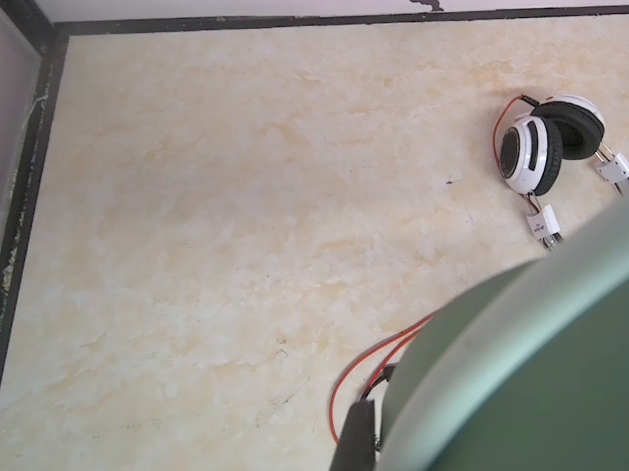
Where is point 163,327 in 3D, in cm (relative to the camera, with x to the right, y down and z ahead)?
(-16.4, 9.4, 52.2)

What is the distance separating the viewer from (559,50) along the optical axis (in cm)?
63.6

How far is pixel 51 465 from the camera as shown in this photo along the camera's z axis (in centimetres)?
48.5

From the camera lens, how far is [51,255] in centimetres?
55.5

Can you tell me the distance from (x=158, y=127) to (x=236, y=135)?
105mm

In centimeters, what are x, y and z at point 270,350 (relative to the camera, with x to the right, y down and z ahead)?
(-4.4, 12.0, 50.7)

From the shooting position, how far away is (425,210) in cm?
55.4

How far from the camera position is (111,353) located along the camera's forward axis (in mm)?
516

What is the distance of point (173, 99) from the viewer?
62.6cm

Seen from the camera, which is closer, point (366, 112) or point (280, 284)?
point (280, 284)

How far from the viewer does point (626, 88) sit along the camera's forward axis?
60.6 cm

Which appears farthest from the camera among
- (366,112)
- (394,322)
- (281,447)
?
(366,112)

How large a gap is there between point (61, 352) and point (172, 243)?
0.150 meters

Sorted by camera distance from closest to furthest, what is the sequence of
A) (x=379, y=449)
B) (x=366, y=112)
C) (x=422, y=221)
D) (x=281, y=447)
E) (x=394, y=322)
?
(x=379, y=449) < (x=281, y=447) < (x=394, y=322) < (x=422, y=221) < (x=366, y=112)

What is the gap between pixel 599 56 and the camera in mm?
630

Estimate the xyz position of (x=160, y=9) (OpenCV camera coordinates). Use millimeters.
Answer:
(-239, -340, 680)

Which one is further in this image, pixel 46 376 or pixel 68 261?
pixel 68 261

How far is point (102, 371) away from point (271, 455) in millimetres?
201

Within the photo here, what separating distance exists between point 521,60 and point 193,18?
547 millimetres

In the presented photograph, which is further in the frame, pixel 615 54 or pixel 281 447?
pixel 615 54

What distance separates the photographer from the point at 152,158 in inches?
23.43

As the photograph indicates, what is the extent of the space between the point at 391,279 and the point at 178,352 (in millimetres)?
255

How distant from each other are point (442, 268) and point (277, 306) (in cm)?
21.0
